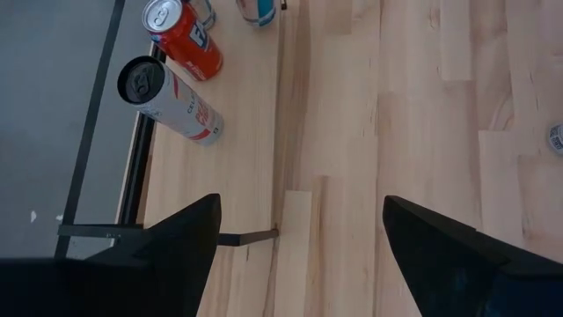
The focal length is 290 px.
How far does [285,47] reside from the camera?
0.497 metres

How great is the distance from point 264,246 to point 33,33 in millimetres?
2467

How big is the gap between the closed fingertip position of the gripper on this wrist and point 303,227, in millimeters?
326

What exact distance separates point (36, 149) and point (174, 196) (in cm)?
180.8

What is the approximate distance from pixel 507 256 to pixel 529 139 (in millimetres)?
444

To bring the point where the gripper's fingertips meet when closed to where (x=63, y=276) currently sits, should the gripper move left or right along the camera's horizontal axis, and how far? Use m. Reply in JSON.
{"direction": "left", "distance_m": 0.038}

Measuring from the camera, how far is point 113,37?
5.763ft

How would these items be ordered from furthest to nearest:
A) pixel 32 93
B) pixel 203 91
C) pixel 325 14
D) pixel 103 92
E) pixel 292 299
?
1. pixel 32 93
2. pixel 103 92
3. pixel 325 14
4. pixel 203 91
5. pixel 292 299

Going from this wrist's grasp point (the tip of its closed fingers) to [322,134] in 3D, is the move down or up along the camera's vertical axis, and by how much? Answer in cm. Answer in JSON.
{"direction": "up", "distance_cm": 6.2}

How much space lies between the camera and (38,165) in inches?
64.50

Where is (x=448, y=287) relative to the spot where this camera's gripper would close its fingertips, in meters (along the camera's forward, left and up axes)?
(-0.035, -0.033, -0.014)

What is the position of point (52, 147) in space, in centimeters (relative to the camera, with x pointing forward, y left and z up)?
(164.9, 135.2, 8.2)

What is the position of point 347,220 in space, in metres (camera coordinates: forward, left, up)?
(0.416, -0.094, -0.086)

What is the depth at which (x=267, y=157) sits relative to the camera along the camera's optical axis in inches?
16.19

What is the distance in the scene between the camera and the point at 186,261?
73 mm

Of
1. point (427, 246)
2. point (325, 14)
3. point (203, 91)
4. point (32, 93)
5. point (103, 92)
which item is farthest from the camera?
point (32, 93)

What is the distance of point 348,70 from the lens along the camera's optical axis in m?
0.465

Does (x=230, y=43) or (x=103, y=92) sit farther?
(x=103, y=92)

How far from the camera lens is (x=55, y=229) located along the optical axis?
1.510 m

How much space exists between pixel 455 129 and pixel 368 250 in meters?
0.217

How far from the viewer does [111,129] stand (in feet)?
5.210

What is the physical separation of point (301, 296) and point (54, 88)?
6.873 ft

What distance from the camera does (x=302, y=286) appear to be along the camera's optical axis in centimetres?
40.8

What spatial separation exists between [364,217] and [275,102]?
21.3 cm

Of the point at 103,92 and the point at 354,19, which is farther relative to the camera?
the point at 103,92

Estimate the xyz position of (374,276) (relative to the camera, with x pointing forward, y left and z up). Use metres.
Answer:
(0.393, -0.126, -0.160)

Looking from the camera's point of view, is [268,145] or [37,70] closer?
[268,145]
